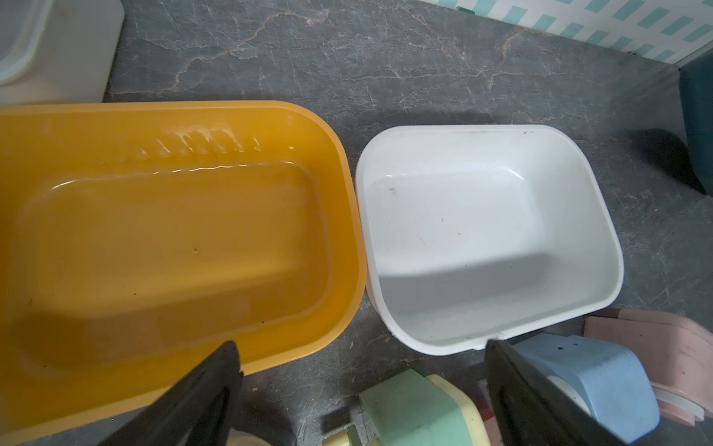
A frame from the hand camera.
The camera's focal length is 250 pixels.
[request] What's the depth of the green sharpener at (413, 409) in this frame?
(1) 15.5 cm
(2) 7.4 cm
[reply] (1)
[request] Could you work out the distance between the yellow box at (173, 238) and point (511, 182)?
(1) 35.0 cm
(2) 59.2 cm
[reply] (1)
[request] The yellow box at (173, 238) — depth?
(1) 20.0 cm
(2) 12.4 cm
(3) 7.7 cm
[reply] (1)
[request] Which is at less depth: point (511, 182) or point (231, 107)?
(1) point (511, 182)
(2) point (231, 107)
[reply] (2)
[request] What's the z-distance of point (234, 288) from the camera?
(1) 10.5 cm
(2) 20.2 cm
[reply] (2)
[request] What's the depth to point (653, 177)?
(1) 37.3 cm
(2) 107.1 cm
(3) 63.2 cm
[reply] (1)
